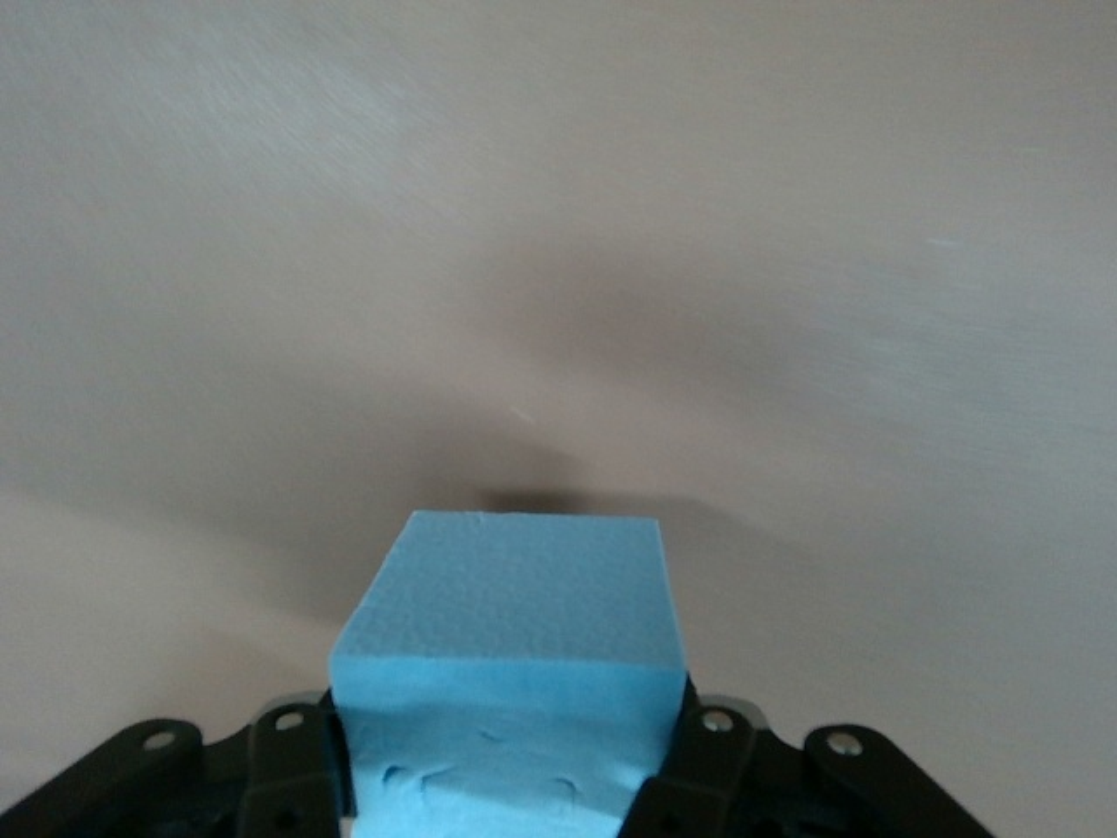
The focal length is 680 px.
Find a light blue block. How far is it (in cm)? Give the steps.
Position in the image: (510, 667)
Opposite edges: (330, 674), (685, 674)
Size in pixels = 685 - 330 = 355 px
Actual size ~ 5.9 cm
Distance = focal length * actual size / size in pixels = 680 * 5.9 / 355 = 11.3 cm
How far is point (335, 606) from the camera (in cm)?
20.6
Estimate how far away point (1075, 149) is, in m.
0.165
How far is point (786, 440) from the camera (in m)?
0.189
